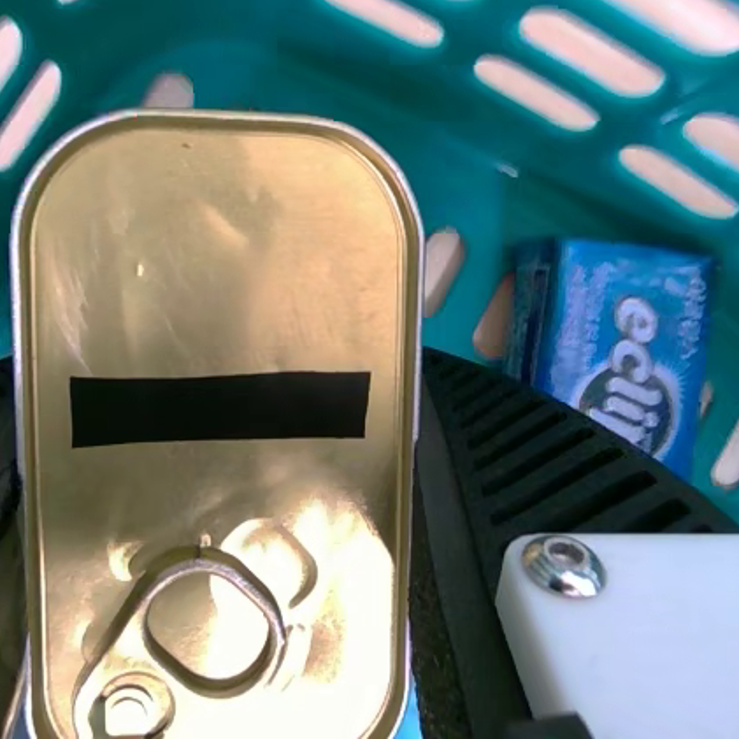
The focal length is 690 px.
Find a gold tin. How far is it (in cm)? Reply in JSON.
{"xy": [216, 532], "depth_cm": 9.8}
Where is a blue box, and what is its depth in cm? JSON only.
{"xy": [611, 318], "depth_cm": 14.1}
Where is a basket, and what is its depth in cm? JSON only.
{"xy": [611, 67], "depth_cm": 11.2}
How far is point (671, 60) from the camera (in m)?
0.104
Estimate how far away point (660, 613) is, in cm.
6.2
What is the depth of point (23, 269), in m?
0.095
